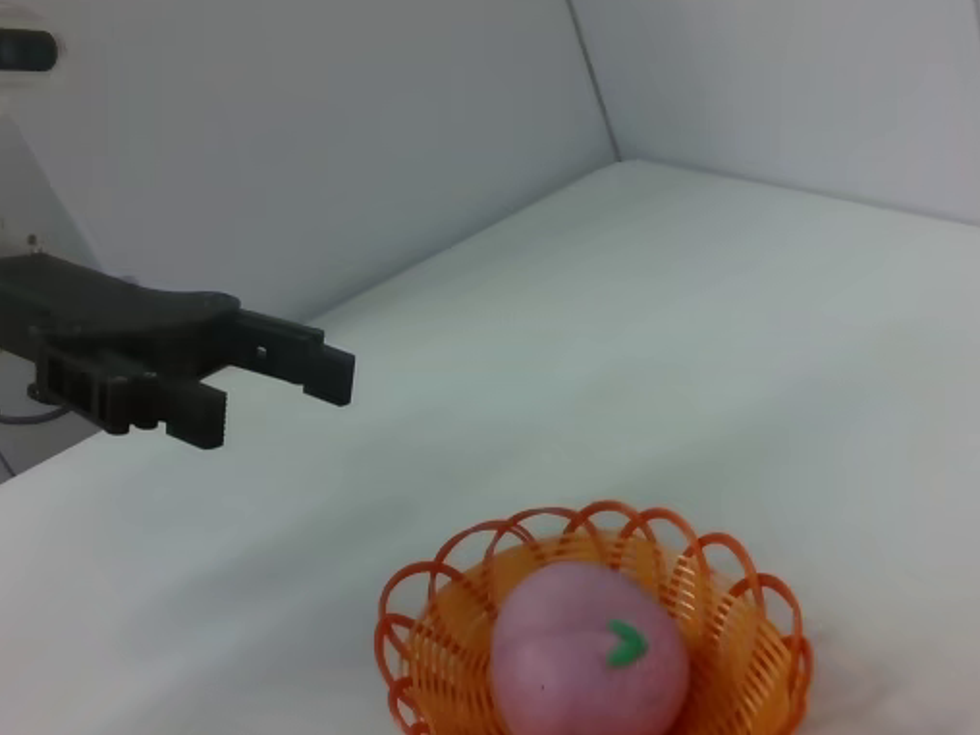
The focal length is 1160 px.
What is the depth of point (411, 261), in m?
0.908
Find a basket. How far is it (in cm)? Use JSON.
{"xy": [734, 695], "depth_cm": 38.6}
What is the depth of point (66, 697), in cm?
55.8
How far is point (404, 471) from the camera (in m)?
0.625
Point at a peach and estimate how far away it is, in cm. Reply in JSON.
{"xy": [587, 666], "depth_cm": 37.4}
